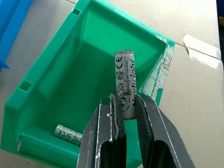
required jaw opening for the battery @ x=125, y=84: 1.4 centimeters
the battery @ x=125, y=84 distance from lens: 9.7 centimeters
